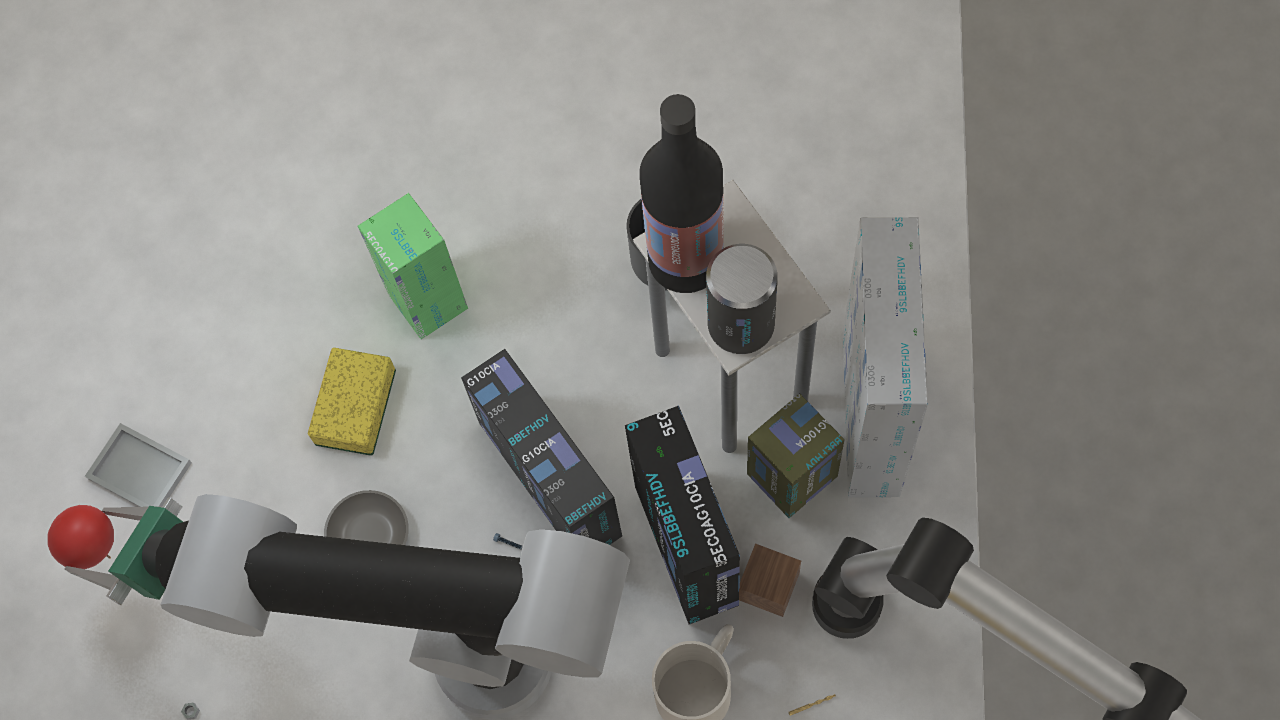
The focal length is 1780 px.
In camera coordinates, the box at pixel [684, 514] has a depth of 5.8 ft.
Subtracting the depth of the sponge at pixel [352, 401] from that of the spot at [1259, 221] gives 3.1 ft.
The depth of the tray at pixel [138, 468] is 6.6 ft.
From where the picture was taken, the cube at pixel [769, 580] is about 6.2 ft away.
